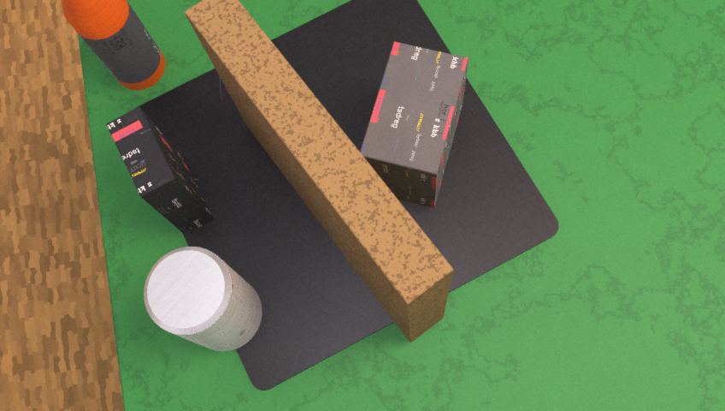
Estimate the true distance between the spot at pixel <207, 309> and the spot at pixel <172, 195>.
11 centimeters
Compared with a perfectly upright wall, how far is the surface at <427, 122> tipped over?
90°
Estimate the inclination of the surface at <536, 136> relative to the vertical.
90°
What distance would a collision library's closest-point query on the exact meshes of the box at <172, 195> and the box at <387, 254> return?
7 centimeters
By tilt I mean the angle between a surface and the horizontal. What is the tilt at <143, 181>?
0°
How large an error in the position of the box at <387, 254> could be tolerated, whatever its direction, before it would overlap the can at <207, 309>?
8 centimeters
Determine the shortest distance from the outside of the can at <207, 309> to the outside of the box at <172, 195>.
5 centimeters
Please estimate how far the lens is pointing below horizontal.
72°
